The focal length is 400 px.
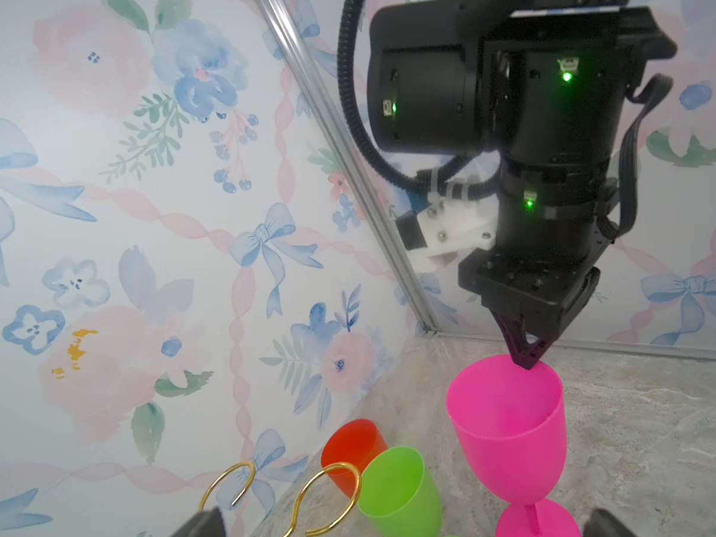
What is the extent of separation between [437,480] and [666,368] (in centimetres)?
37.0

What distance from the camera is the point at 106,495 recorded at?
60.8 centimetres

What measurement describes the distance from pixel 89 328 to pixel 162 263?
132 millimetres

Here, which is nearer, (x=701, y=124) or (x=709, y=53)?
(x=709, y=53)

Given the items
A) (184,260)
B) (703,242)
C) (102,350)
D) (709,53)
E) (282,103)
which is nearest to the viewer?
(709,53)

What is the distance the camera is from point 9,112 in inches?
23.31

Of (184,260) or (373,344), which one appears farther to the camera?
(373,344)

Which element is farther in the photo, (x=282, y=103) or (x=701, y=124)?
(x=282, y=103)

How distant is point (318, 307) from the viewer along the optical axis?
2.732ft

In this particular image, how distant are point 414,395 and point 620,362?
0.368 meters

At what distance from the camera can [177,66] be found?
716 mm

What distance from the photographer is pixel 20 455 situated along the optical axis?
1.848 ft

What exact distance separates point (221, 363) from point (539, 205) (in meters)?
0.639

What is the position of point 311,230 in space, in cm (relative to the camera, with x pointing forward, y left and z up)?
(83.8, 9.1, 6.9)

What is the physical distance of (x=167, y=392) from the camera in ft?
2.189

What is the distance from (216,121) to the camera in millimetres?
748

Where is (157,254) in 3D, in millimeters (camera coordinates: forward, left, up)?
(679, 315, 18)

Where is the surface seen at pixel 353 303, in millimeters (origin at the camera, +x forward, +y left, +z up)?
(882, 7, -76)

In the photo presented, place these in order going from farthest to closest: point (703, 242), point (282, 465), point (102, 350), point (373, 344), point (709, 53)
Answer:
point (373, 344) → point (282, 465) → point (102, 350) → point (703, 242) → point (709, 53)

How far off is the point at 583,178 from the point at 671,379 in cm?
48.2

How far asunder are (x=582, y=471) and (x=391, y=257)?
0.583 meters

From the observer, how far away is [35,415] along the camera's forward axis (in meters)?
0.576

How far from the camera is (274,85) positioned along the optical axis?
812mm
